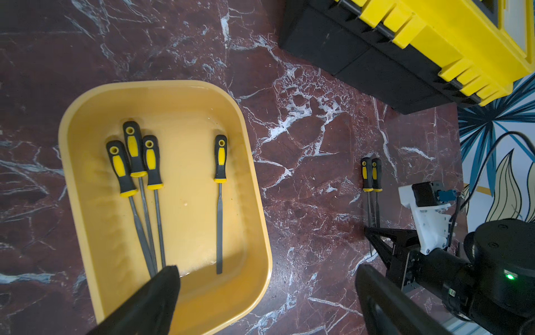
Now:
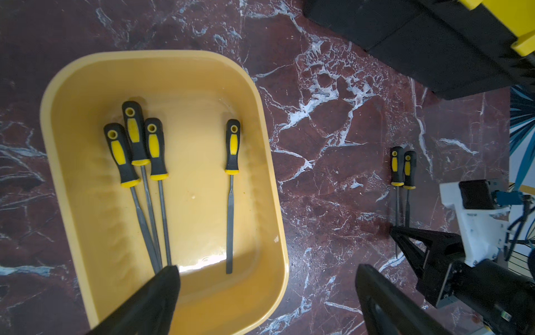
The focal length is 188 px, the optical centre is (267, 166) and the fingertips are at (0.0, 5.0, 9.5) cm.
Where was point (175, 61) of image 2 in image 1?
[171, 89]
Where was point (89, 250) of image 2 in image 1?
[95, 251]
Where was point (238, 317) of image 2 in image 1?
[225, 312]
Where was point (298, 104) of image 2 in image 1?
[277, 120]
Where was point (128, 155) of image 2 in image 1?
[127, 168]
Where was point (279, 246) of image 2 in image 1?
[263, 246]
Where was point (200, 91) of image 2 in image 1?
[191, 112]
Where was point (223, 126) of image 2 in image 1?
[212, 141]
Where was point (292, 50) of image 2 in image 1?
[271, 76]
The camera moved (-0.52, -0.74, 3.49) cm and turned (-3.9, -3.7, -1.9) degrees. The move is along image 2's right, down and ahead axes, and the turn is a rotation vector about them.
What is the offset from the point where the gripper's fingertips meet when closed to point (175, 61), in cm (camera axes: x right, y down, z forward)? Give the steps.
Match in image 1: (171, 89)
Lens distortion: small
Without the rotation = (171, 89) rotated by (3.9, 3.7, 1.9) degrees = (186, 73)
Disparity in y = 73 - 61 = 12 px
Pixels from centre = 73 - 166 = -93 px
Depth = (focal length × move down - pixels from centre × move ahead) / disparity = (188 × (-0.74) - (-93) × 3.49) / 12 = (-139.12 - (-324.57)) / 12 = 185.45 / 12 = 15.5 cm
Right of the camera ≈ -7.6 cm
Down from the camera ≈ -8.1 cm
Offset = (right, down, depth) - fingertips = (-7.6, -8.1, 15.5) - (0.0, 5.0, 9.5) = (-7.6, -13.1, 6.0) cm
Is that point where the fingertips would close? no
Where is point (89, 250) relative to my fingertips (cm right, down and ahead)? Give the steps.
Match in image 1: (95, 251)
Lens distortion: small
Without the rotation = (95, 251) rotated by (3.9, 3.7, 1.9) degrees = (118, 227)
Disparity in x = 118 - 89 = 29 px
Pixels from centre = 118 - 267 = -149 px
Depth = (focal length × move right - pixels from centre × move ahead) / disparity = (188 × (-0.52) - (-149) × 3.49) / 29 = (-97.76 - (-520.01)) / 29 = 422.25 / 29 = 14.6 cm
Right of the camera ≈ -13.9 cm
Down from the camera ≈ 6.1 cm
Offset = (right, down, depth) - fingertips = (-13.9, 6.1, 14.6) - (0.0, 5.0, 9.5) = (-13.9, 1.1, 5.1) cm
Is that point where the fingertips would close? no
